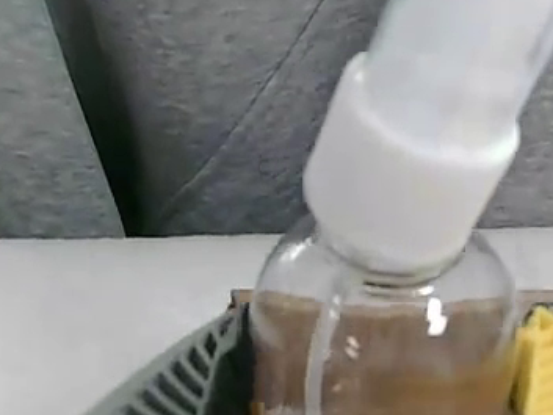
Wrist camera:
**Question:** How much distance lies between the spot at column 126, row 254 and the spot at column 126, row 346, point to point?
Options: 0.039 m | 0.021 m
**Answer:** 0.039 m

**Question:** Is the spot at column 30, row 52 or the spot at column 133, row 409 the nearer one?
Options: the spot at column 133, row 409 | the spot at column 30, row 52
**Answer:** the spot at column 133, row 409

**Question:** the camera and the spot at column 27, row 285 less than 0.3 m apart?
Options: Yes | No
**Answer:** Yes

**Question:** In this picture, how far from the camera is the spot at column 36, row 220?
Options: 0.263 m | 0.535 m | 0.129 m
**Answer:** 0.263 m

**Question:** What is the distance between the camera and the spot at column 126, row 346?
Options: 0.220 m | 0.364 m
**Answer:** 0.220 m

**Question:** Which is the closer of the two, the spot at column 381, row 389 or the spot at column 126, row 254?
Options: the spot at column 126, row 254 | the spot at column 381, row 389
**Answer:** the spot at column 381, row 389

